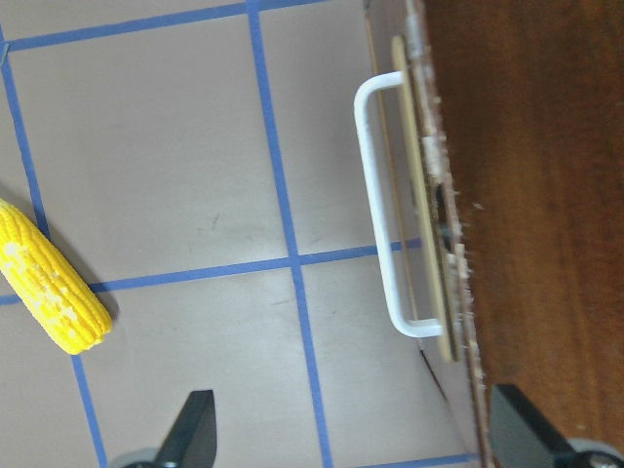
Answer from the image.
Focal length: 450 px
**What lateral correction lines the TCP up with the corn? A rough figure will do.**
Probably 10 in to the left.

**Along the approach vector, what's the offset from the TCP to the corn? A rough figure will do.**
Around 10 in forward.

